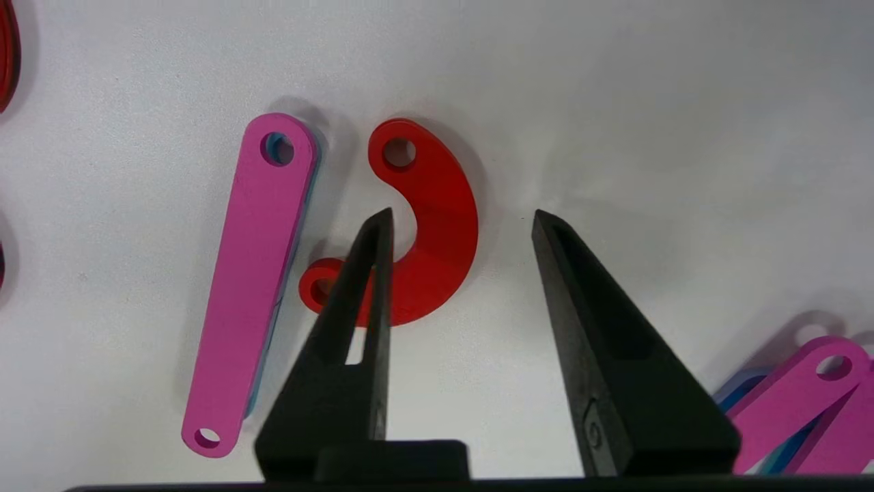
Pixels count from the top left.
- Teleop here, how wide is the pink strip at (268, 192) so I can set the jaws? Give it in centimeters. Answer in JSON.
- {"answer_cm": 2.2}
